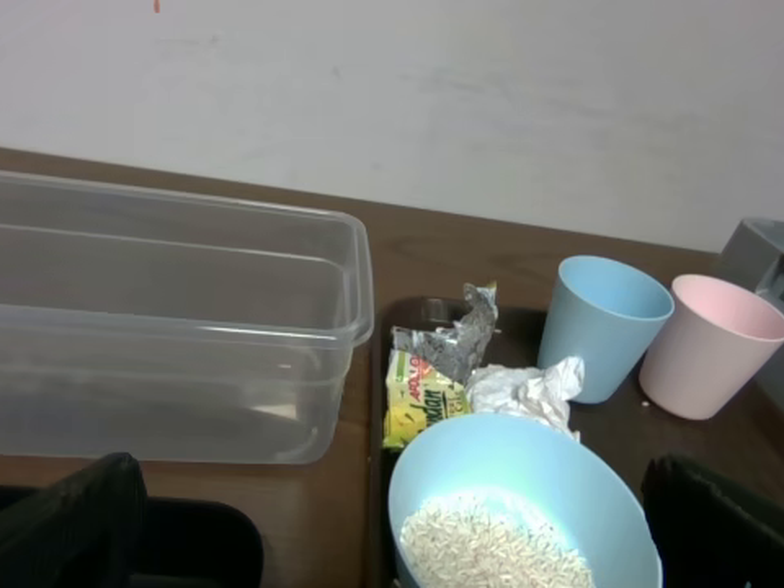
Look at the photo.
**Does the pale pink cup at (730, 343) lie left or right of the jaws? Tell me briefly.**
Right, I think.

**Side of the white tissue at (528, 392) with respect to the end effector: left or right? Tell me briefly.**
Right, as far as I can tell.

